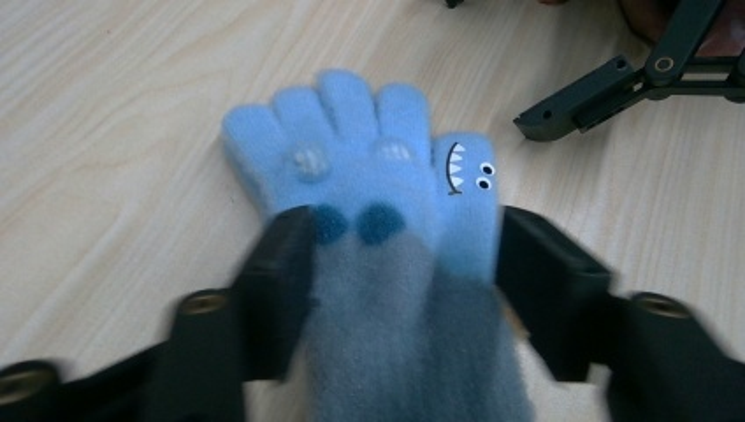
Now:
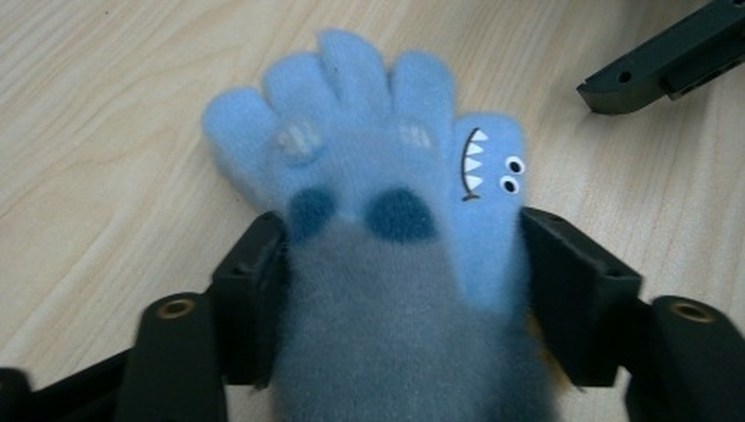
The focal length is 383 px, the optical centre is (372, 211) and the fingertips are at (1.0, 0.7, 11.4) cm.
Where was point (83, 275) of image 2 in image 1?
[94, 264]
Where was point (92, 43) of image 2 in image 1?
[95, 58]
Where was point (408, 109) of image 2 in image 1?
[391, 132]
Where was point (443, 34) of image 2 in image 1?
[406, 68]
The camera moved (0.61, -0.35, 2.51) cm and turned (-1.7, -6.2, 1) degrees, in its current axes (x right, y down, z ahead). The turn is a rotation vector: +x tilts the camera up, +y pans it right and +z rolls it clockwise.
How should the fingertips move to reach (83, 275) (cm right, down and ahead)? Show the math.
Same point in image 1: (94, 264)
Lens distortion: small
Without the rotation = (94, 264) rotated by (1.7, 6.2, -1) degrees = (155, 253)
Disparity in x = 155 - 83 = 72 px
Pixels from centre = 155 - 372 = -217 px
Depth = (focal length * move right - pixels from centre * move ahead) / disparity = (383 * 0.61 - (-217) * 2.51) / 72 = (233.63 - (-544.67)) / 72 = 778.3 / 72 = 10.8 cm
Right of the camera ≈ -8.3 cm
Down from the camera ≈ 1.8 cm
Offset = (right, down, depth) - fingertips = (-8.3, 1.8, 10.8) - (1.0, 0.7, 11.4) = (-9.3, 1.1, -0.6) cm
Would the fingertips close on that exact spot? no
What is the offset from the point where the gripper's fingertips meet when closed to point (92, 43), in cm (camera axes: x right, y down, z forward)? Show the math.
Same point in image 1: (95, 58)
Lens distortion: small
Without the rotation = (95, 58) rotated by (1.7, 6.2, -1) degrees = (149, 60)
Disparity in x = 149 - 92 = 57 px
Pixels from centre = 149 - 372 = -223 px
Depth = (focal length * move right - pixels from centre * move ahead) / disparity = (383 * 0.61 - (-223) * 2.51) / 57 = (233.63 - (-559.73)) / 57 = 793.36 / 57 = 13.9 cm
Right of the camera ≈ -10.3 cm
Down from the camera ≈ -6.2 cm
Offset = (right, down, depth) - fingertips = (-10.3, -6.2, 13.9) - (1.0, 0.7, 11.4) = (-11.3, -6.9, 2.5) cm
Would the fingertips close on that exact spot? no
